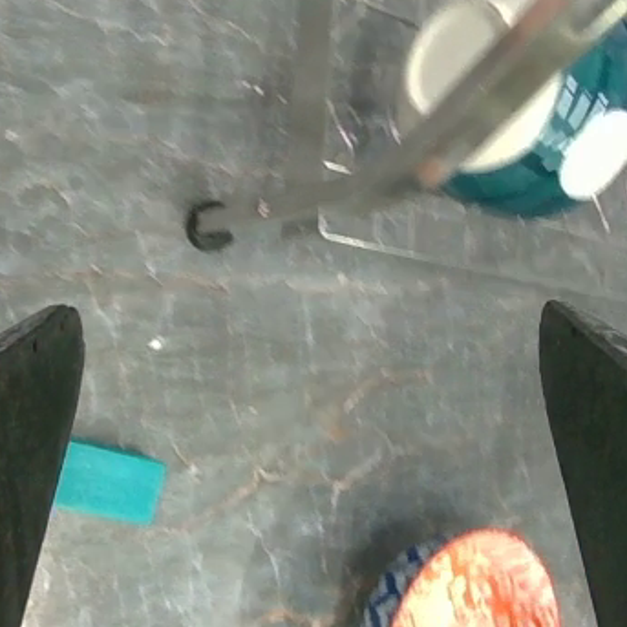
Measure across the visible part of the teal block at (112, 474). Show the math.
Real size ~ 2.6 cm
Endpoints: (102, 518), (118, 450)
Apparent size = sqrt((118 - 102)**2 + (518 - 450)**2) = 70 px
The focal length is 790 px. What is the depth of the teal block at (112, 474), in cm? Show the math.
Depth = focal length * real size / apparent size = 790 * 2.6 / 70 = 29.3 cm
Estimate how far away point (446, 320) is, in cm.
44.6
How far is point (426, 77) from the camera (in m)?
0.349
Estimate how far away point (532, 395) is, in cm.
48.2
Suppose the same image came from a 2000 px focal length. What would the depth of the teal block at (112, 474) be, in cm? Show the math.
Depth = focal length * real size / apparent size = 2000 * 2.6 / 70 = 74.3 cm
